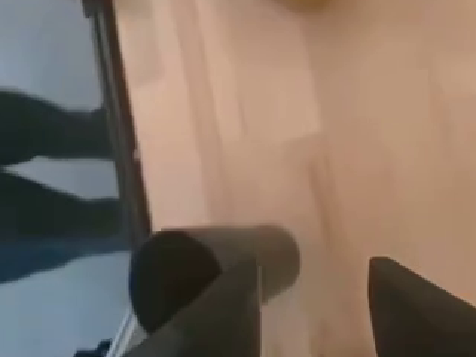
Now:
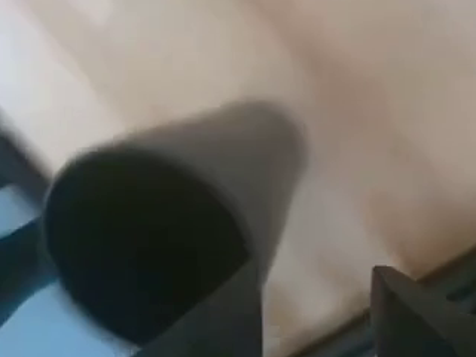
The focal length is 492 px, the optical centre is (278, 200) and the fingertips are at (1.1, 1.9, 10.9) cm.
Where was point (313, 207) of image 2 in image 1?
[284, 310]
